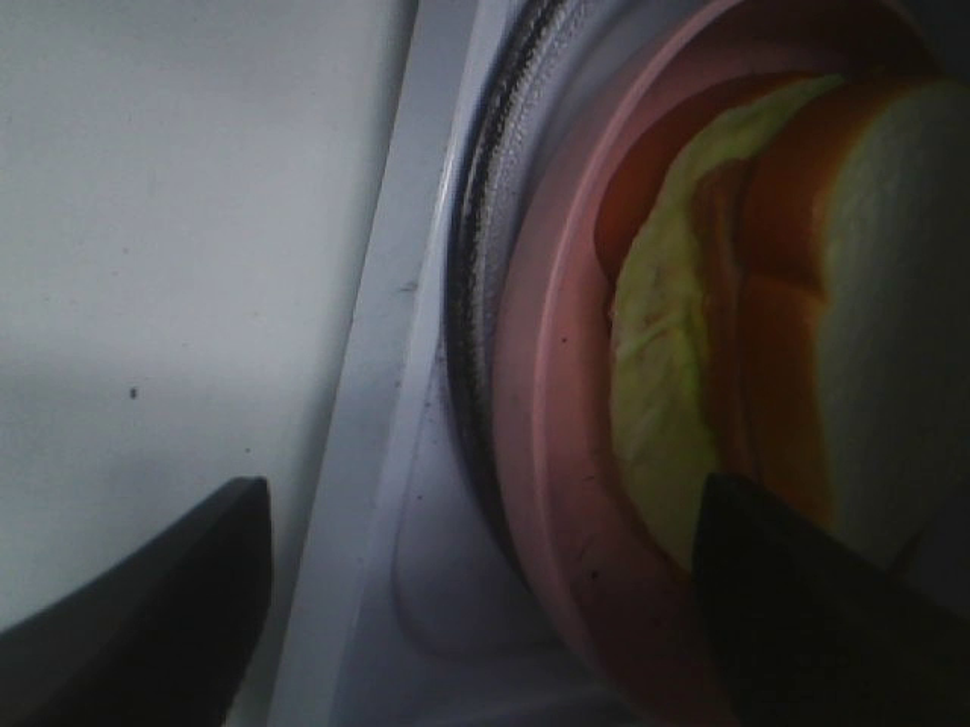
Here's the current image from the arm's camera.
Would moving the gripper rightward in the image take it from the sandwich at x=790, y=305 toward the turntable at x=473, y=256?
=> no
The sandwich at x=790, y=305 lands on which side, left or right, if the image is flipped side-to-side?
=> left
